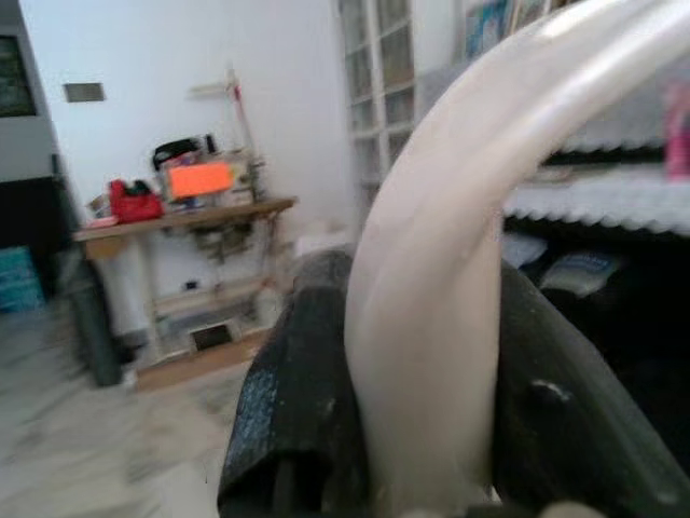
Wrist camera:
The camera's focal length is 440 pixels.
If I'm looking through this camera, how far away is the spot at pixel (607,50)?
7.0 cm
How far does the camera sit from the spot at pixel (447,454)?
6.3 cm
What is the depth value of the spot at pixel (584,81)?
7.2 cm
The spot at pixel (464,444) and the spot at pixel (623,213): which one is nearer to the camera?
The spot at pixel (464,444)
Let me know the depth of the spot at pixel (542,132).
7.7 cm
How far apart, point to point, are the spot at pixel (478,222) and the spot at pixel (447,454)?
4.1 cm
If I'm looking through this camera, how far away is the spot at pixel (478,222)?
8.3 cm
